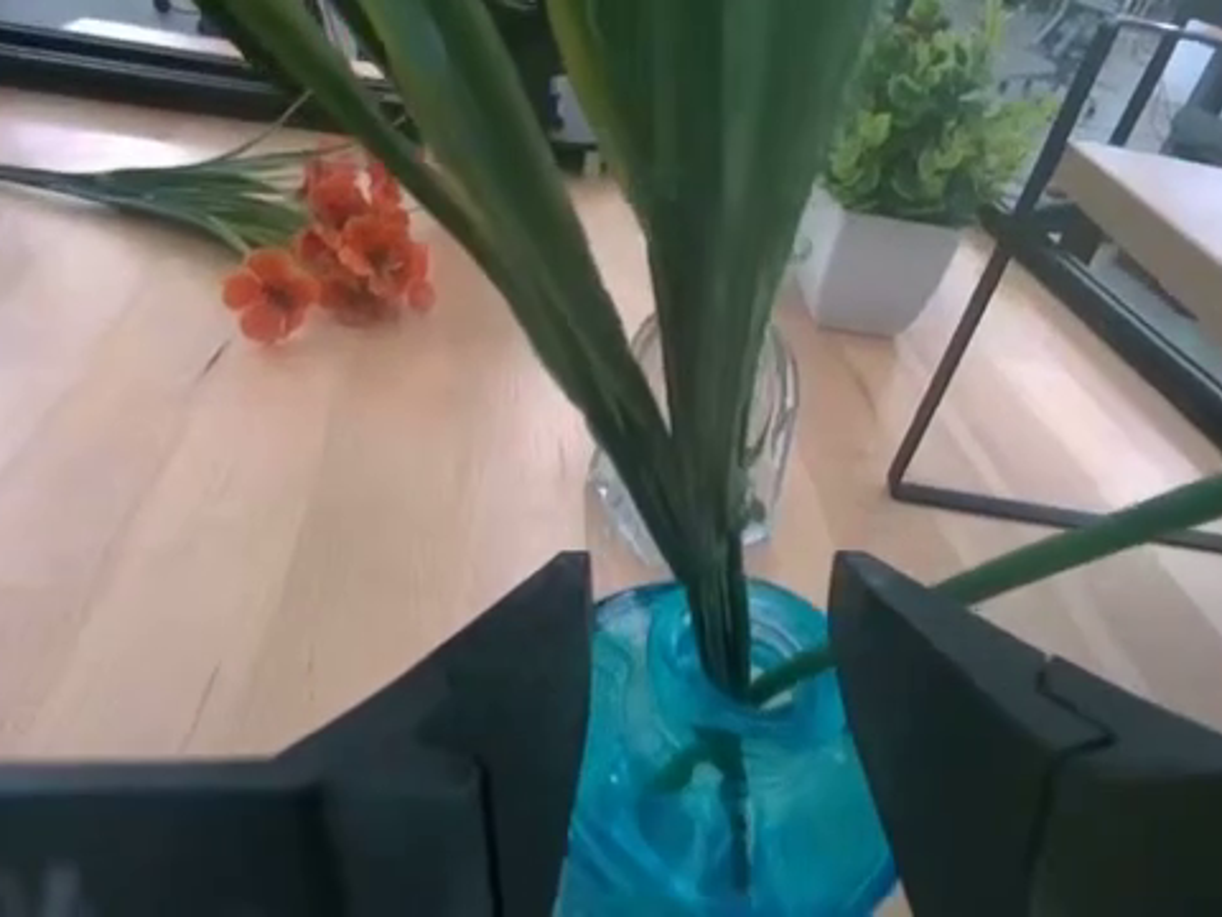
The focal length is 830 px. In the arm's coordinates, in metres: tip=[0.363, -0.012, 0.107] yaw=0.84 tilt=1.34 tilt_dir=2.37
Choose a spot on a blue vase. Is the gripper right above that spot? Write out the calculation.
Blue vase: pixel (653, 864)
Spot straight below the gripper: (729, 598)
Error right in the image ≈ -0.002 m
Error up in the image ≈ -0.011 m
Image right, in the arm's axes = (cos(yaw), sin(yaw)) = (cos(0.84), sin(0.84)) = (0.667, 0.745)
Image up, in the arm's axes = (-sin(yaw), cos(yaw)) = (-0.745, 0.667)
Move = error right · image right + error up · image up = -0.002 · (0.667, 0.745) + (-0.011) · (-0.745, 0.667) = (0.007, -0.009) m
Target = tip + move = (0.363, -0.012) + (0.007, -0.009) = (0.370, -0.021) m
Distance to move = √(0.007² + (-0.009)²) = 0.011 m
Lined up (within 0.02 m)? 0.011 < 0.02, so yes
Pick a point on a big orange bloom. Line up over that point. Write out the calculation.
Big orange bloom: pixel (273, 291)
Spot straight below the gripper: (729, 598)
Error right in the image ≈ -0.151 m
Error up in the image ≈ 0.235 m
Image right, in the arm's axes = (cos(yaw), sin(yaw)) = (cos(0.84), sin(0.84)) = (0.667, 0.745)
Image up, in the arm's axes = (-sin(yaw), cos(yaw)) = (-0.745, 0.667)
Move = error right · image right + error up · image up = -0.151 · (0.667, 0.745) + 0.235 · (-0.745, 0.667) = (-0.276, 0.044) m
Target = tip + move = (0.363, -0.012) + (-0.276, 0.044) = (0.087, 0.032) m
Distance to move = √((-0.276)² + 0.044²) = 0.279 m
Lined up to begin with (within 0.02 m)? 0.279 ≥ 0.02, so no
